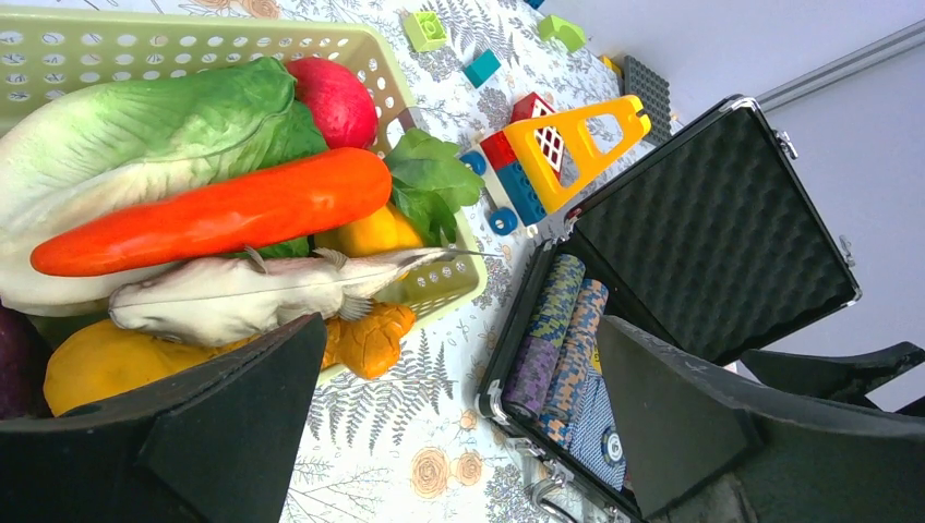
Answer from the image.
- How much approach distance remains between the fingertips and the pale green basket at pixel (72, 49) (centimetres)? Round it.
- ~14 cm
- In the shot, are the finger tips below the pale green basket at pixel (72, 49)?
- yes
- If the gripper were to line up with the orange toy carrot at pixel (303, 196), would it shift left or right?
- left
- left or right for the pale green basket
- left
